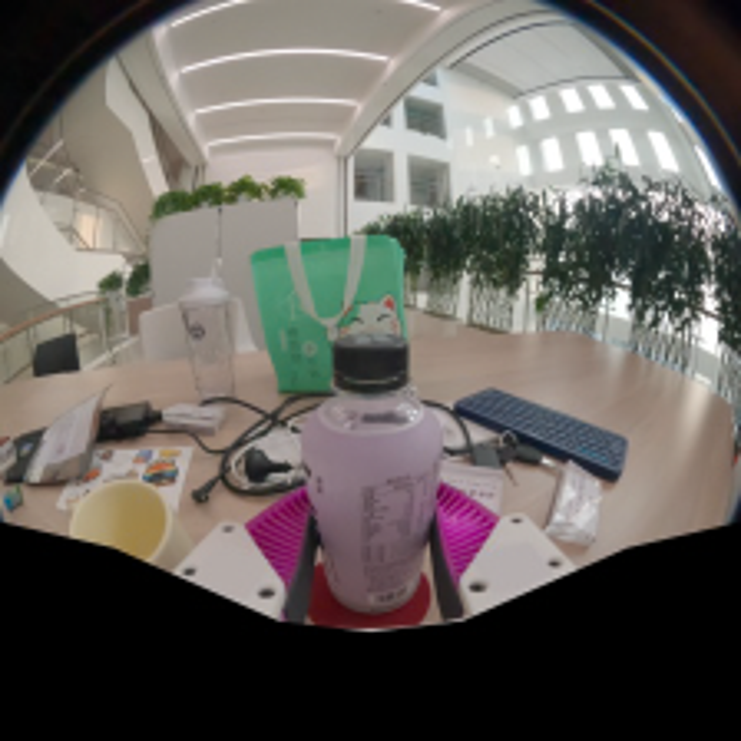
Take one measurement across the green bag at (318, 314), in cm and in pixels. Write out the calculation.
Real span: about 23.4 cm
Endpoints: (262, 321), (400, 304)
Span in pixels = sqrt((400 - 262)^2 + (321 - 304)^2) = 139 px
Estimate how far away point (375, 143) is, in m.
4.782
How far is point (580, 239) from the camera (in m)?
1.763
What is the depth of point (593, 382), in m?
0.535
